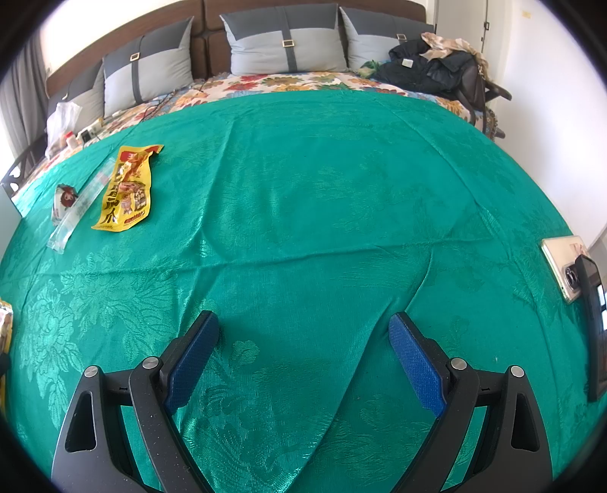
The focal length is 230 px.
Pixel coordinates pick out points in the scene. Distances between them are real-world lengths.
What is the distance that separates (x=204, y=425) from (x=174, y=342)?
0.047 metres

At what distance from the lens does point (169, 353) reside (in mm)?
74

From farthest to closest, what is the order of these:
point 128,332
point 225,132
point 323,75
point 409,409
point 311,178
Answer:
1. point 323,75
2. point 225,132
3. point 311,178
4. point 128,332
5. point 409,409

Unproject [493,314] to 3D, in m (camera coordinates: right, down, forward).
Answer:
(0.127, 0.042, 0.110)

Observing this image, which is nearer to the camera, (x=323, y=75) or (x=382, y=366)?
(x=382, y=366)

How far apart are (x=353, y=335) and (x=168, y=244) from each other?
0.452 ft

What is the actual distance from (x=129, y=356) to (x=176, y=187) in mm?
155

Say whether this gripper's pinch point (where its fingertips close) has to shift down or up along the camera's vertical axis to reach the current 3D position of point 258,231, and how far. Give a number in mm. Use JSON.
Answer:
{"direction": "up", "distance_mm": 49}

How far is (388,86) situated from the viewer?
2.346 ft

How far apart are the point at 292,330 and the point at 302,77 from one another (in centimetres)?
102.2

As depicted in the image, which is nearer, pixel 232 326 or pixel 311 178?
pixel 232 326

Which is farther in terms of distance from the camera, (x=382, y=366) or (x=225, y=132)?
(x=225, y=132)

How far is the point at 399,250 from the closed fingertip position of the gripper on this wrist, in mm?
75

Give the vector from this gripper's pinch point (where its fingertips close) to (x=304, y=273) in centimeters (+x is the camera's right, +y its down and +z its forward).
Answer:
(0.1, -2.4, 0.6)

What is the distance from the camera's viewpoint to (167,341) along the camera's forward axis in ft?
0.358

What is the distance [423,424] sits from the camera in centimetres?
8.0

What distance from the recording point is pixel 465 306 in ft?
0.381

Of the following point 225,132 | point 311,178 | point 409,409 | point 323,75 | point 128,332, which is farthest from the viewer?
point 323,75

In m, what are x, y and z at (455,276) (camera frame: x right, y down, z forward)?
(0.102, 0.017, 0.130)

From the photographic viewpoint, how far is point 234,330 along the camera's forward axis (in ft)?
0.377

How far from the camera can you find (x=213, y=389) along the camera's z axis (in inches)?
3.75

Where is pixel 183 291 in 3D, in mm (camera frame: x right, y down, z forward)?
(-71, 25, 128)

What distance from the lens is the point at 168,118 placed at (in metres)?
0.337

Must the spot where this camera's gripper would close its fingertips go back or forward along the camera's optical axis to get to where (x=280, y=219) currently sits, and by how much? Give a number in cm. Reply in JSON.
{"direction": "forward", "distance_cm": 3.3}

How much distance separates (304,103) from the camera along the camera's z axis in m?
0.319

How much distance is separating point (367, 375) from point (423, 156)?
232 millimetres

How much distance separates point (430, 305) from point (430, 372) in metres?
0.063
